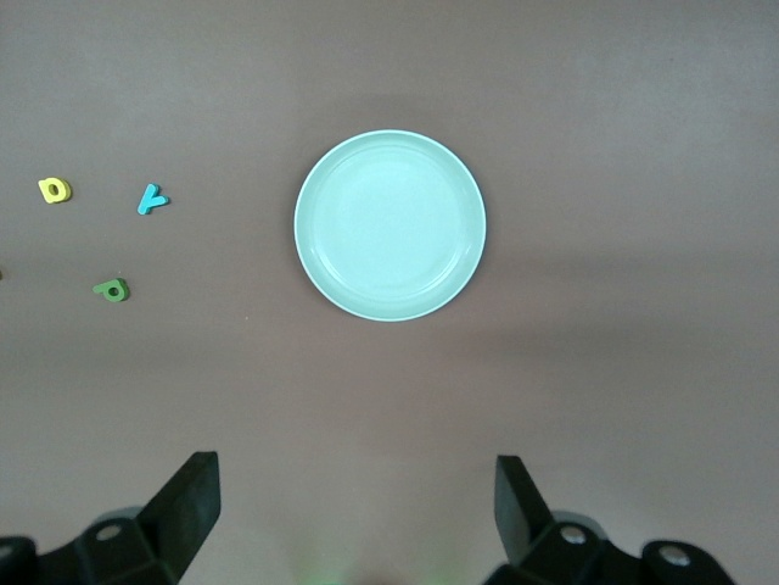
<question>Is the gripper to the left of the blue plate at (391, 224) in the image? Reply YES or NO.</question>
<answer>YES</answer>
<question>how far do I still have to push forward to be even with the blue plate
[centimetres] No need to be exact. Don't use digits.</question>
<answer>thirty-five centimetres</answer>
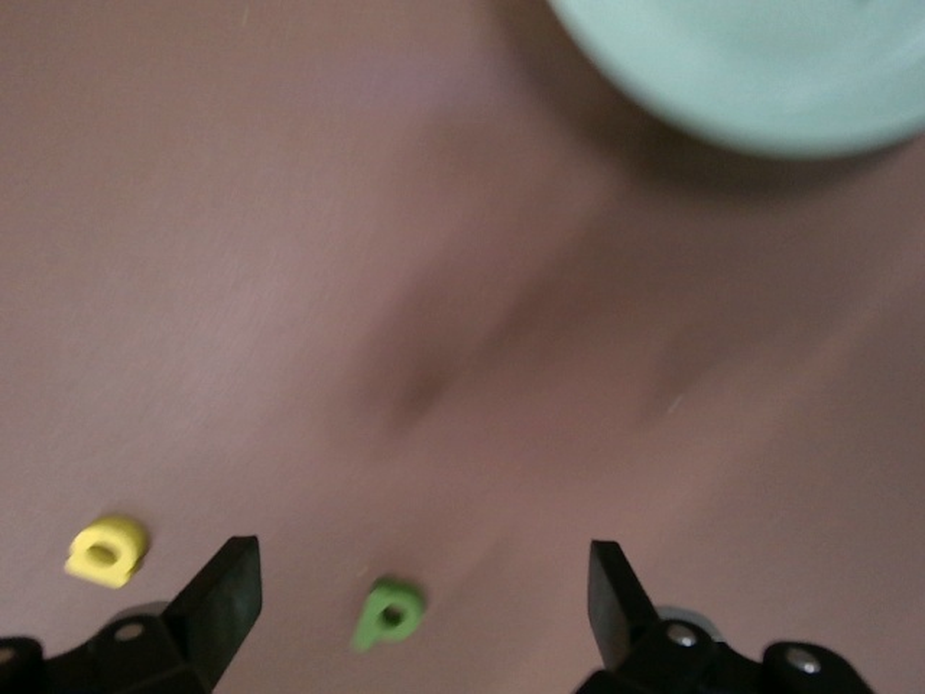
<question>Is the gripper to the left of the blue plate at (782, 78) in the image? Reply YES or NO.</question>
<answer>YES</answer>
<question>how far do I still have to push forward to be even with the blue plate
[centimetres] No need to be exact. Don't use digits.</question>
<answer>four centimetres</answer>
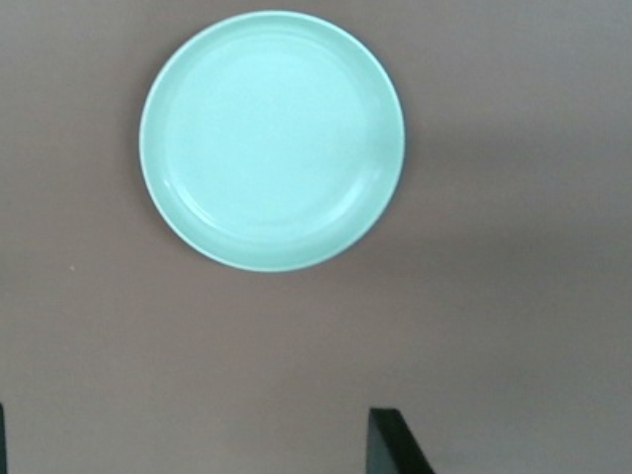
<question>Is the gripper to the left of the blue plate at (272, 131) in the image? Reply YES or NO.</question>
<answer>YES</answer>
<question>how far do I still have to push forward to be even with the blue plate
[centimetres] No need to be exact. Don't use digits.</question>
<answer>thirty-two centimetres</answer>
